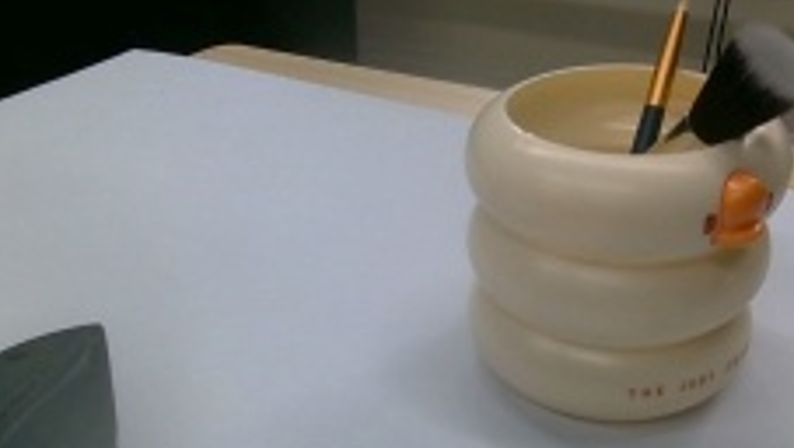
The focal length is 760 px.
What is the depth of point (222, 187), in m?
0.438
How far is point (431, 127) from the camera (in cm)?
49.0
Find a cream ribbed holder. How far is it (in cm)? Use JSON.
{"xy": [620, 246], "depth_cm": 21.9}
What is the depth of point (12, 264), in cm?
38.5
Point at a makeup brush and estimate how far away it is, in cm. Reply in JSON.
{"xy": [655, 96], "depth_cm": 26.5}
